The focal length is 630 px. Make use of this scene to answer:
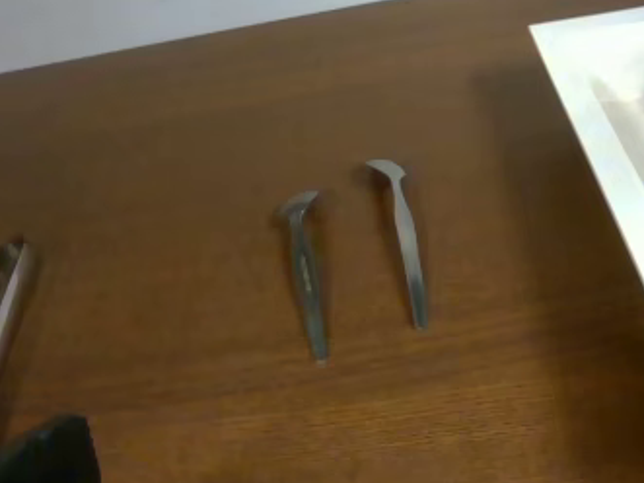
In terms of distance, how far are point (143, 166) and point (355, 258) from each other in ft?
0.642

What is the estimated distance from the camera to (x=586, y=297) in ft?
0.924

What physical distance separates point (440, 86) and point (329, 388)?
0.824 ft

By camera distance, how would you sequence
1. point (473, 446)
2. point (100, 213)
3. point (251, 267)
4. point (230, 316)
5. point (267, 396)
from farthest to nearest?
point (100, 213), point (251, 267), point (230, 316), point (267, 396), point (473, 446)

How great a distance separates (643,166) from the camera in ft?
1.098

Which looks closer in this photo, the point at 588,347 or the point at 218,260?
the point at 588,347

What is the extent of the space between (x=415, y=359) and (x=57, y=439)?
0.684 ft

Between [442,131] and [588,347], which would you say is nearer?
[588,347]

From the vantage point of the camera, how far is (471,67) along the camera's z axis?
455mm

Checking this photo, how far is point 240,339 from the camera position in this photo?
0.318m

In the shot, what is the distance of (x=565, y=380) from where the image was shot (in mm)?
255

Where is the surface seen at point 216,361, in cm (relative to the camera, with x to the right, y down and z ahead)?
(-4.9, 5.7, 31.2)

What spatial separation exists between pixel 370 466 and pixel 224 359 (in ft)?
0.310

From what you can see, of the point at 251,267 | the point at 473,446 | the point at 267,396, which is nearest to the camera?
the point at 473,446

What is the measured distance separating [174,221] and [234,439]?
167 mm

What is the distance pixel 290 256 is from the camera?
1.157 ft

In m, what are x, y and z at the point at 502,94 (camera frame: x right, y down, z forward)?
(0.124, -0.101, 0.419)

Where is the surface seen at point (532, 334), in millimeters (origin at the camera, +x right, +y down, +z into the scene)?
(94, 42, 276)

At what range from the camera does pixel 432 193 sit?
36.2 centimetres

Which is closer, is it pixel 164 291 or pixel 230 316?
pixel 230 316

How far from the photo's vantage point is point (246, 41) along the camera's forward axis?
0.576 meters

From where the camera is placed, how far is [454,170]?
372 mm

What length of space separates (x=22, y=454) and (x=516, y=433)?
203mm
